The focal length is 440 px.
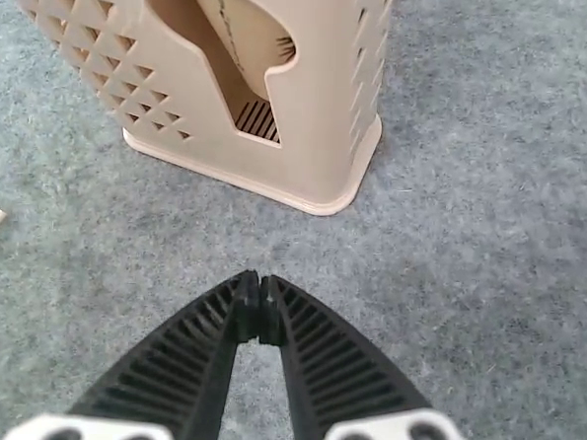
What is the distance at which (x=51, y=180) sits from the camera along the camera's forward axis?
0.26 m

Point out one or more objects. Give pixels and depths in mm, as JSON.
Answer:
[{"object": "carpet", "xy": [482, 223], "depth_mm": 219}]

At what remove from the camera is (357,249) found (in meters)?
0.22

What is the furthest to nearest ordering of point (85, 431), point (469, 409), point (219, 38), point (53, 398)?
1. point (53, 398)
2. point (469, 409)
3. point (219, 38)
4. point (85, 431)

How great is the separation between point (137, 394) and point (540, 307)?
0.601 ft

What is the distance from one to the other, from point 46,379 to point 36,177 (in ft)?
0.38

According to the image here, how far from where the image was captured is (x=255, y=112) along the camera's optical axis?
0.18m

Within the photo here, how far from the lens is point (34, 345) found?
221 millimetres

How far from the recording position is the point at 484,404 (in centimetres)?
18.9

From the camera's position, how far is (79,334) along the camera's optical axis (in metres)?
0.22

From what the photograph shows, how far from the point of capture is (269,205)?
0.24 metres

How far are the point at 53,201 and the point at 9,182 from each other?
3.4 cm

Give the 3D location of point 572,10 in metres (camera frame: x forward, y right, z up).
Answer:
(0.265, 0.168, 0.126)

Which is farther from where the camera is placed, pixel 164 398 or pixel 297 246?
pixel 297 246

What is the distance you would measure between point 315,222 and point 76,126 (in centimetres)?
16.0

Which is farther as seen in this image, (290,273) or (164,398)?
(290,273)

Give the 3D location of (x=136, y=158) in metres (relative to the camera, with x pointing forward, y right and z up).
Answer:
(0.258, -0.091, 0.036)

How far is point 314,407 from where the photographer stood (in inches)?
3.26
